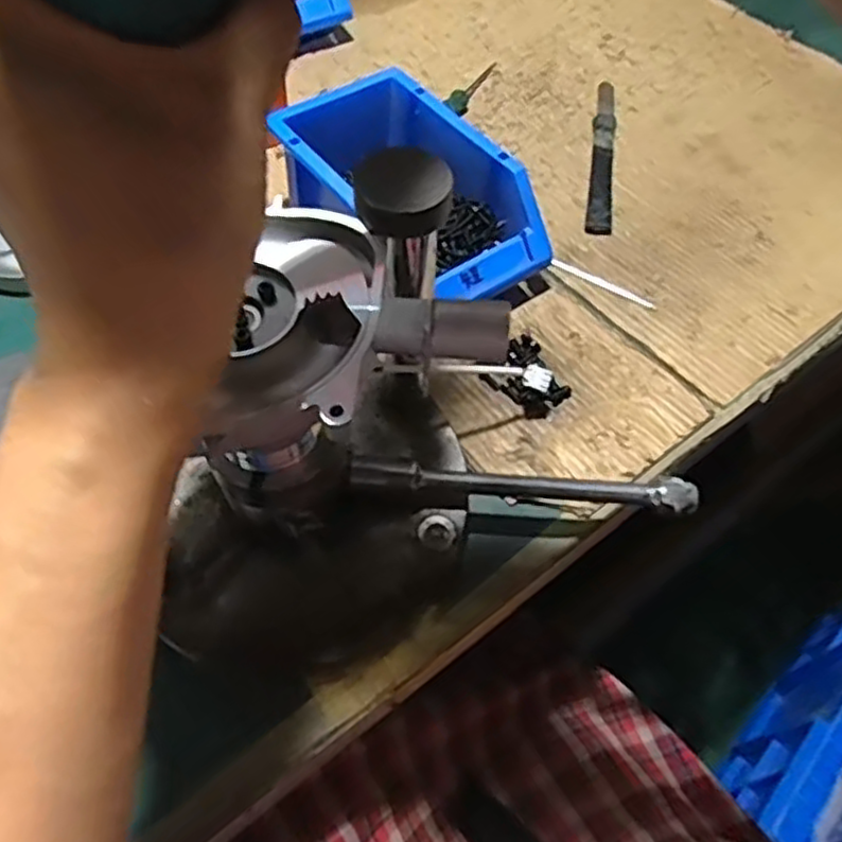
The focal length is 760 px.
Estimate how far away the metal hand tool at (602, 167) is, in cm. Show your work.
Opposite edges: (605, 80), (597, 235)
Physical span across the line of sight ≈ 12.4 cm
Apparent span = sqrt((605 - 597)^2 + (235 - 80)^2) = 155 px
Depth = focal length * physical span / apparent span = 760 * 12.4 / 155 = 60.8 cm
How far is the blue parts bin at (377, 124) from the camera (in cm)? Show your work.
Opposite edges: (301, 104), (529, 279)
Physical span across the line of sight ≈ 19.9 cm
Apparent span = sqrt((529 - 301)^2 + (279 - 104)^2) = 287 px
Depth = focal length * physical span / apparent span = 760 * 19.9 / 287 = 52.7 cm
